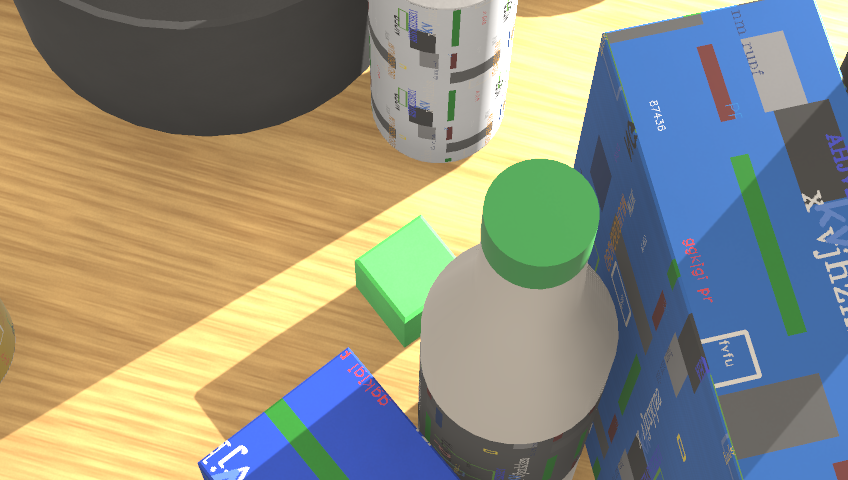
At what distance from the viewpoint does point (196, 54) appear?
26.32 inches

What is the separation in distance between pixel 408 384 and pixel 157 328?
0.10m

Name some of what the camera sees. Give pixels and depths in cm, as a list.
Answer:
- cube [402, 276]: 68.5 cm

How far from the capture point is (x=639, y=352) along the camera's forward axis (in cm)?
55.6

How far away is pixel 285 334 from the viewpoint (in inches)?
27.90

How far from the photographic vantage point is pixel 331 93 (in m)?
0.74

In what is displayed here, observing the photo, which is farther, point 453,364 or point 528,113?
point 528,113

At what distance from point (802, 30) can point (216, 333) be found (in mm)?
284

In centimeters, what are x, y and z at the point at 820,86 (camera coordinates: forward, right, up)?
(50.5, 10.7, 4.2)

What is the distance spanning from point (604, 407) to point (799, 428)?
169 mm

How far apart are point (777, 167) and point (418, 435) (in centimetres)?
17.6

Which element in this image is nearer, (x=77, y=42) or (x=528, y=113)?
(x=77, y=42)

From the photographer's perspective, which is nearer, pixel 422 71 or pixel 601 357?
pixel 601 357

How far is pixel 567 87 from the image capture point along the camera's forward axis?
0.75 metres

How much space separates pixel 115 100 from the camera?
28.48 inches

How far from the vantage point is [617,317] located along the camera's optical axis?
57.8 centimetres

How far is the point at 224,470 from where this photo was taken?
613 mm

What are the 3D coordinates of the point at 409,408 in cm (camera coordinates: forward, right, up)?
(69.9, -0.5, -6.3)
